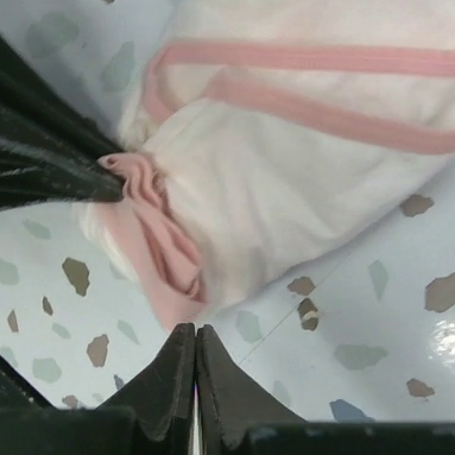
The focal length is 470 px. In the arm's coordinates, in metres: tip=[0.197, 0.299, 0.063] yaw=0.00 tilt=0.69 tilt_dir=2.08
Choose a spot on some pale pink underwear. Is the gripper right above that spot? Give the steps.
Pale pink underwear: at (164, 257)
Where the gripper would land: (231, 298)
Offset right in the picture: about -0.024 m
Offset up in the picture: about 0.016 m
Picture right, in the arm's axes = (cos(yaw), sin(yaw)) = (cos(0.00), sin(0.00)) = (1.000, 0.000)
Picture up, in the arm's axes = (-sin(yaw), cos(yaw)) = (0.000, 1.000)
Move = offset right * picture right + offset up * picture up = -0.024 * (1.000, 0.000) + 0.016 * (0.000, 1.000) = (-0.024, 0.016) m
New position = tip + move = (0.197, 0.299) + (-0.024, 0.016) = (0.173, 0.315) m
Length of the move = sqrt((-0.024)^2 + 0.016^2) = 0.029 m
Lined up (within 0.02 m)? 0.029 >= 0.02, so no
